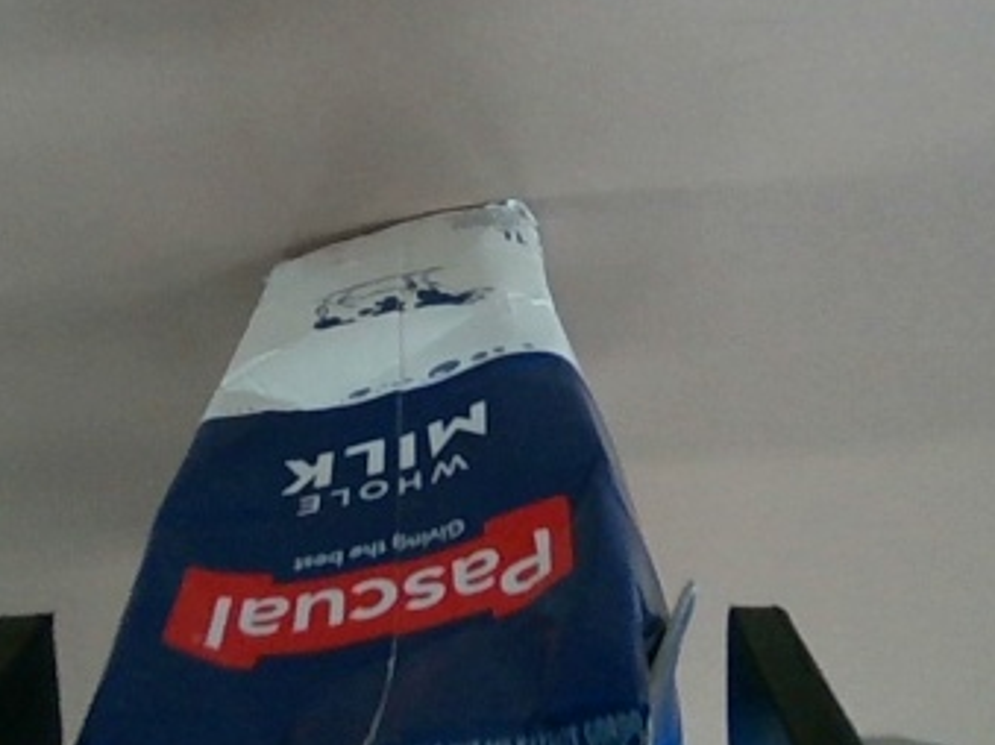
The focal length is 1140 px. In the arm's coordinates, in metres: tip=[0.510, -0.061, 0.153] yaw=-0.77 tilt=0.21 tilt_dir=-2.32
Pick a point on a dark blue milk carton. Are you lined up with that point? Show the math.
Dark blue milk carton: at (385, 693)
Where the gripper would land: (392, 628)
Offset right in the image ≈ 0.001 m
Offset up in the image ≈ 0.013 m, ignoring height (the point only appears below the landing spot because of the viewpoint)
Image right, in the arm's axes = (cos(yaw), sin(yaw)) = (cos(-0.77), sin(-0.77)) = (0.718, -0.696)
Image up, in the arm's axes = (-sin(yaw), cos(yaw)) = (0.696, 0.718)
Move = offset right × image right + offset up × image up = 0.001 × (0.718, -0.696) + 0.013 × (0.696, 0.718) = (0.010, 0.009) m
Target = tip + move = (0.510, -0.061) + (0.010, 0.009) = (0.520, -0.052) m
Length of the move = √(0.010² + 0.009²) = 0.013 m
Lined up (within 0.02 m)? 0.013 < 0.02, so yes
